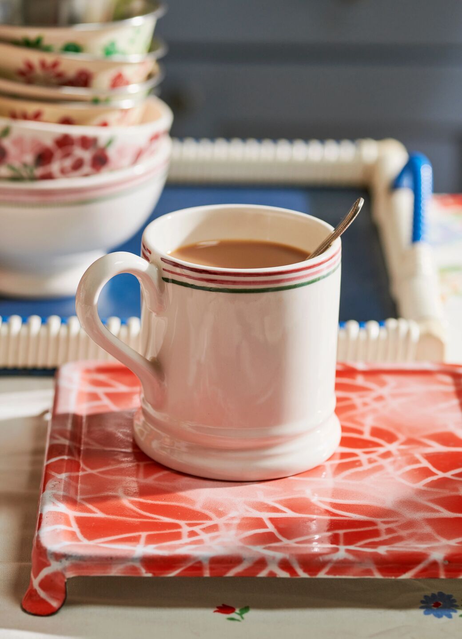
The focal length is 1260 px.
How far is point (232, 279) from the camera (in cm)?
47.5
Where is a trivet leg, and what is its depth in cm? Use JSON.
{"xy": [44, 585], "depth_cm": 46.1}
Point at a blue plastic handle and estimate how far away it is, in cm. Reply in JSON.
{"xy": [420, 189], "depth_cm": 73.5}
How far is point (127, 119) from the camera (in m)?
0.68
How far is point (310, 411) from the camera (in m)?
0.51
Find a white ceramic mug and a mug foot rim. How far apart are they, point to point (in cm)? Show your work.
White ceramic mug: pixel (229, 346), depth ≈ 48.6 cm
Mug foot rim: pixel (239, 459), depth ≈ 50.4 cm
Gap across the image ≈ 4.6 cm
Depth gap = 50.4 - 48.6 = 1.8 cm
Straight-line distance = sqrt(gap across the image^2 + depth gap^2) = sqrt(4.6^2 + 1.8^2) = 4.9 cm
